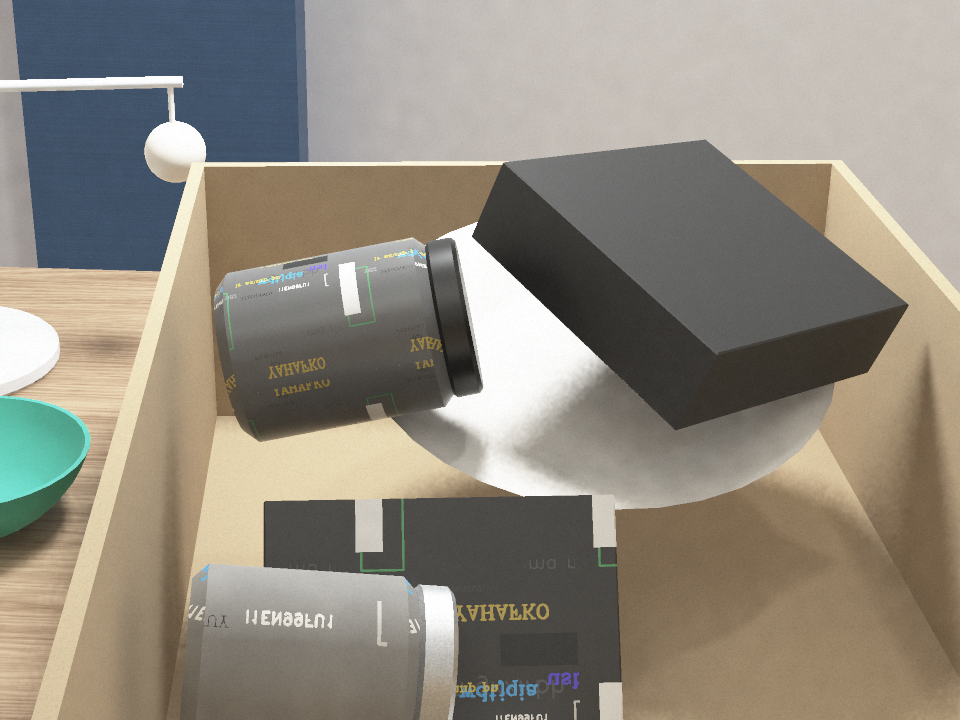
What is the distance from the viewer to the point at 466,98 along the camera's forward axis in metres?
3.008

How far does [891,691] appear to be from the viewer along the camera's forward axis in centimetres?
81.2

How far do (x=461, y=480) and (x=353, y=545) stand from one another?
268 millimetres

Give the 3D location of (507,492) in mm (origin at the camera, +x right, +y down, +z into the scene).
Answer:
(16, 78, 989)

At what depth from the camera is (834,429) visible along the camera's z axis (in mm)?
1036

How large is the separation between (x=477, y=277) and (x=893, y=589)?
0.286m

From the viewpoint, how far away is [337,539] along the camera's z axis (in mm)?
737

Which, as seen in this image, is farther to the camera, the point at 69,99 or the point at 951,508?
the point at 69,99

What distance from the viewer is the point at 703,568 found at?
91.4 centimetres

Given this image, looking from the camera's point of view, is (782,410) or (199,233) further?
(199,233)

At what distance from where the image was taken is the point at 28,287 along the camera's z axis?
127.9 centimetres

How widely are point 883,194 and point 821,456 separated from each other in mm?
2167

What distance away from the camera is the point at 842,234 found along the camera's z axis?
1.013 metres

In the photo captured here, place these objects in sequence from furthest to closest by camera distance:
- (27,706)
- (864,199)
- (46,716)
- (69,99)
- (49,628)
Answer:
1. (69,99)
2. (864,199)
3. (49,628)
4. (27,706)
5. (46,716)

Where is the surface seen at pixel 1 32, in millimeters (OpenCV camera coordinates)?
(-839, -574, 2936)

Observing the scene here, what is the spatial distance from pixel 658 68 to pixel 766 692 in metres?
2.297

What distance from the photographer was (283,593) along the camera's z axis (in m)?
0.641
